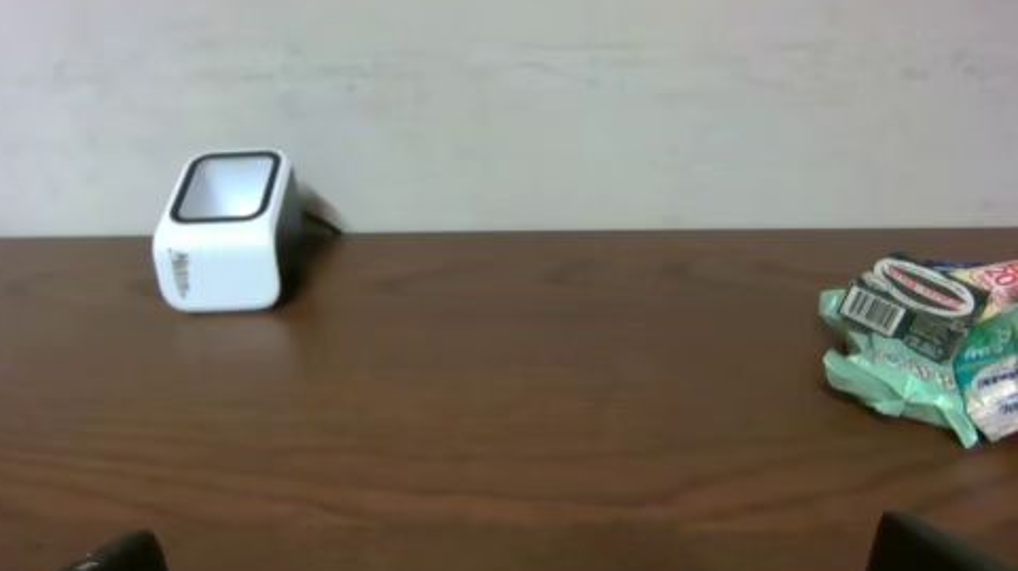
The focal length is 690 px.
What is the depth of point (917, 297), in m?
0.39
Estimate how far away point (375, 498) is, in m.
0.34
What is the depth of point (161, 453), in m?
0.38
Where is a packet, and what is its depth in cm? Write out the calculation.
Position in the image: (898, 381)
Endpoints: (870, 406), (910, 351)
Size in pixels = sqrt((910 - 870)**2 + (406 - 351)**2) = 68 px
Physical size ~ 3.9 cm
Depth = focal length * physical size / size in pixels = 690 * 3.9 / 68 = 39.6 cm
